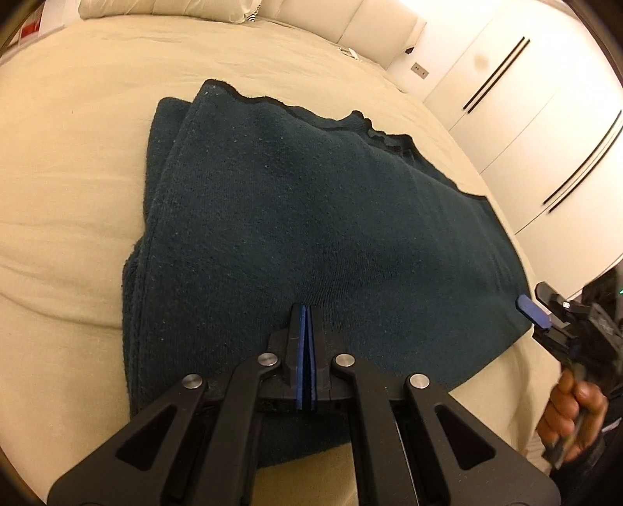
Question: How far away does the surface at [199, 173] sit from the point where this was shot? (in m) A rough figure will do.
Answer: 0.11 metres

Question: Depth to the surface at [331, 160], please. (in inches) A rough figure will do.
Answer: 6 inches

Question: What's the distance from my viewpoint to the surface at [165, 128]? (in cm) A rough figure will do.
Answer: 13 centimetres

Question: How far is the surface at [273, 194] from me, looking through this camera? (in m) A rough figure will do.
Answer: 0.12 metres

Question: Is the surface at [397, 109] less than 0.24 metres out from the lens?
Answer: no

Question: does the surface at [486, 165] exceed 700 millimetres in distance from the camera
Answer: yes

